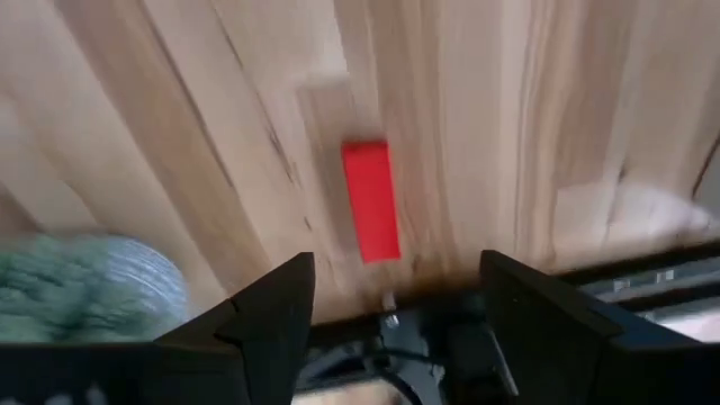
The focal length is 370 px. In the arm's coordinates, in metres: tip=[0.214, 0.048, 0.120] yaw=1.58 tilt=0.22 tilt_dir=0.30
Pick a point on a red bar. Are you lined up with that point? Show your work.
Red bar: at (370, 200)
Where the gripper would land: (371, 115)
Gap right in the image: about 0.000 m
Gap up in the image: about -0.054 m
Image right, in the arm's axes = (cos(yaw), sin(yaw)) = (cos(1.58), sin(1.58)) = (-0.009, 1.000)
Image up, in the arm's axes = (-sin(yaw), cos(yaw)) = (-1.000, -0.009)
Move = gap right * image right + gap up * image up = 0.000 * (-0.009, 1.000) + (-0.054) * (-1.000, -0.009) = (0.054, 0.000) m
New position = tip + move = (0.214, 0.048) + (0.054, 0.000) = (0.268, 0.048) m
Distance to move = sqrt(0.054^2 + 0.000^2) = 0.054 m
Lined up (within 0.02 m)? 0.054 >= 0.02, so no
